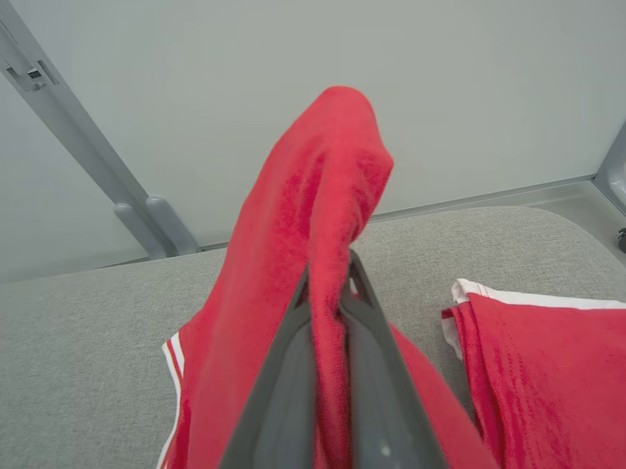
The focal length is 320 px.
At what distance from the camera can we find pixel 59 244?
2.271 ft

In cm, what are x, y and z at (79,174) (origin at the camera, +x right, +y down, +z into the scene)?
(-42.1, -10.9, 57.9)

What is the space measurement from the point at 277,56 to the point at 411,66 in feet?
0.669

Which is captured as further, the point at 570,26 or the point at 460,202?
the point at 460,202

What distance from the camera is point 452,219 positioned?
0.324 m

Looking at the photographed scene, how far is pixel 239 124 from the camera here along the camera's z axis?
1.749ft

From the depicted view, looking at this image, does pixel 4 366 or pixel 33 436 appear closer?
pixel 33 436

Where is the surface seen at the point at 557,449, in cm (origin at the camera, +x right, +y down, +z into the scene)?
(11.7, 10.3, 14.7)

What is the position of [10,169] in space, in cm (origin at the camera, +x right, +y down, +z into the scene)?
(-53.5, -11.5, 55.8)

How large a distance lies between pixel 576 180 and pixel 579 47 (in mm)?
317

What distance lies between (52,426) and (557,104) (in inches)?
31.15

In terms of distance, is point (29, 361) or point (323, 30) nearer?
point (29, 361)

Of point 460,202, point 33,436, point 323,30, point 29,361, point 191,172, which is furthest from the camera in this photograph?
point 460,202

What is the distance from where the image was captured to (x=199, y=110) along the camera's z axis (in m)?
0.510

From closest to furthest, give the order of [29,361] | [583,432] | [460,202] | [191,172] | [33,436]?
[583,432] → [33,436] → [29,361] → [191,172] → [460,202]

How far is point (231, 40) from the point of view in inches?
17.44

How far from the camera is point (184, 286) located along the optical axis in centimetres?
30.7

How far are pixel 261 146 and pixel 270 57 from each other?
0.147m

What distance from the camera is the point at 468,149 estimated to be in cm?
60.2

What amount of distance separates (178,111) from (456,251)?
0.459 metres

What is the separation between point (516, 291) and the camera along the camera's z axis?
227mm

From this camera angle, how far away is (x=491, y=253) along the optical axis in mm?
284

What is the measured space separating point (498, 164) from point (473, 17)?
0.293 metres
